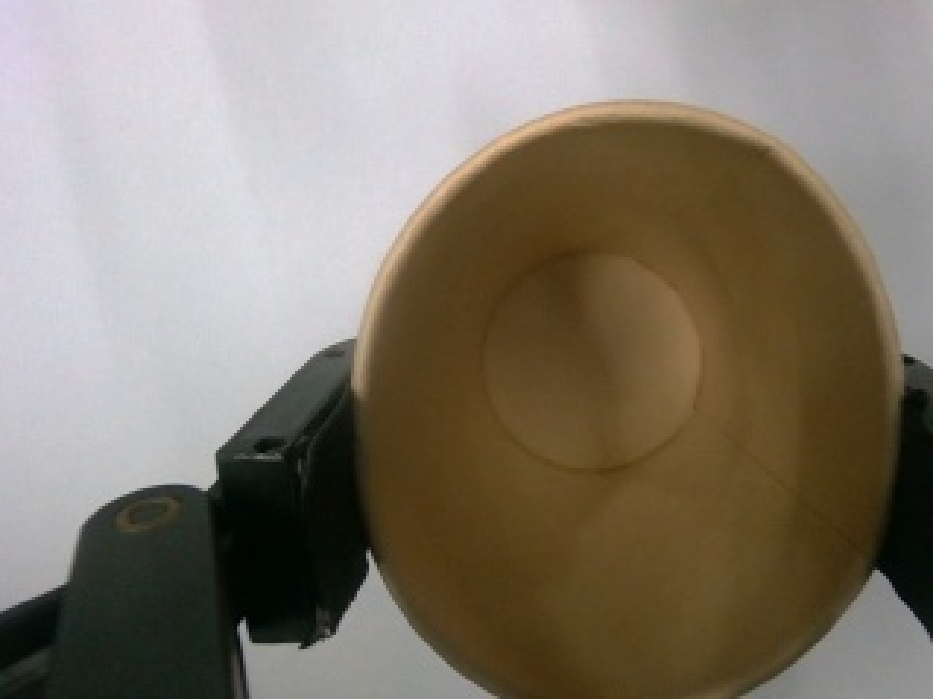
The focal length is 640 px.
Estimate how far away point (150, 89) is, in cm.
16.0
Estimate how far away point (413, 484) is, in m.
0.09
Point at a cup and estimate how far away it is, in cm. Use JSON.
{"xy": [627, 405], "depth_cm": 15.5}
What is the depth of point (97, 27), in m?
0.16
